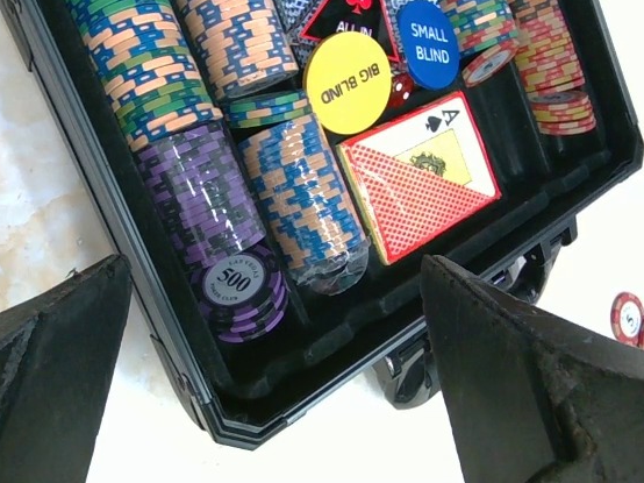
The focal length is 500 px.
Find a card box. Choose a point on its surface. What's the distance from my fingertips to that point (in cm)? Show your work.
Where the fingertips would meet: pixel (274, 269), depth: about 14.9 cm
Card box: pixel (419, 175), depth: about 26.1 cm
Ahead = object depth - fingertip depth = 26.1 - 14.9 = 11.2 cm
Right of the fingertips: about 7.5 cm
Down from the fingertips: about -3.4 cm
Straight-line distance = sqrt(ahead^2 + right^2 + down^2) = sqrt(11.2^2 + 7.5^2 + (-3.4)^2) = 13.9 cm
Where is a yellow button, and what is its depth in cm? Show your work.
Position in the image: (348, 83)
Edges: (332, 34), (366, 129)
Apparent size = sqrt((366 - 332)^2 + (129 - 34)^2) = 101 px
Physical size: about 4.7 cm
Distance = focal length * physical size / apparent size = 500 * 4.7 / 101 = 23.3 cm
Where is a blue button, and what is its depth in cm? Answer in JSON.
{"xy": [428, 43], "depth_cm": 26.6}
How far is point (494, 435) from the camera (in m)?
0.10
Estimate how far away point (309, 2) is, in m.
0.23
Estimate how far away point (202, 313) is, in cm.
20.0
